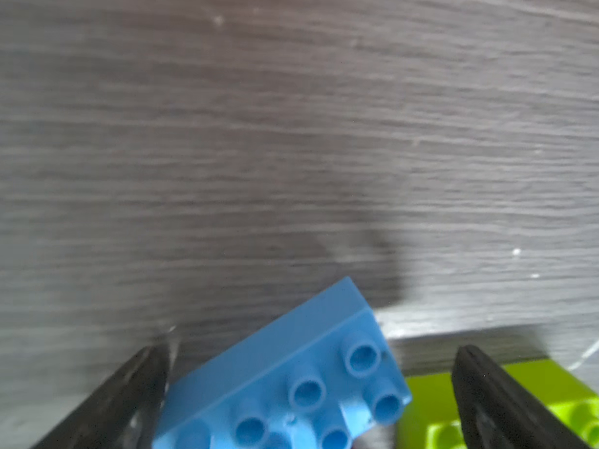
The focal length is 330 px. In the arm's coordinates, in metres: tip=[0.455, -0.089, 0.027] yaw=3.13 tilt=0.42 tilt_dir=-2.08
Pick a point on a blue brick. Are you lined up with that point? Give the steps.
Blue brick: at (282, 407)
Where the gripper would land: (303, 366)
Gap right in the picture ≈ -0.008 m
Gap up in the picture ≈ -0.004 m
Picture right, in the arm's axes = (cos(yaw), sin(yaw)) = (cos(3.13), sin(3.13)) = (-1.000, 0.012)
Picture up, in the arm's axes = (-sin(yaw), cos(yaw)) = (-0.012, -1.000)
Move = gap right × picture right + gap up × picture up = -0.008 × (-1.000, 0.012) + (-0.004) × (-0.012, -1.000) = (0.008, 0.004) m
Target = tip + move = (0.455, -0.089) + (0.008, 0.004) = (0.463, -0.085) m
Distance to move = √(0.008² + 0.004²) = 0.009 m
Lined up (within 0.02 m)? 0.009 < 0.02, so yes
